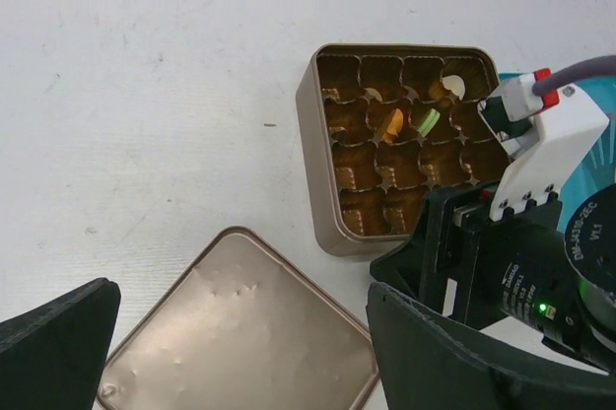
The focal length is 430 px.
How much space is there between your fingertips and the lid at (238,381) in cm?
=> My estimate: 22.4 centimeters.
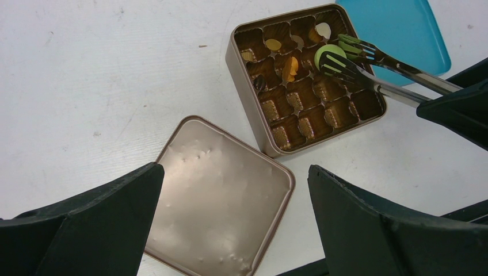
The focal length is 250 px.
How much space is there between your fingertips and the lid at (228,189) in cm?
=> My estimate: 20.2 centimeters.
